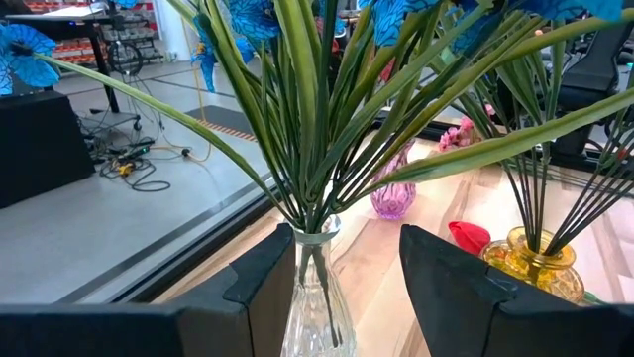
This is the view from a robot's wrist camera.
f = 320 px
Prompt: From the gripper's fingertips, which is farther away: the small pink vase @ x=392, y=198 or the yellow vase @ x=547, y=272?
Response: small pink vase

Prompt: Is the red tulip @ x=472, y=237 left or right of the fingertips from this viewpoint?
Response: right

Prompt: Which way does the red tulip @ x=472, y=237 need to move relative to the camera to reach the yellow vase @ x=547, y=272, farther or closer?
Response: closer

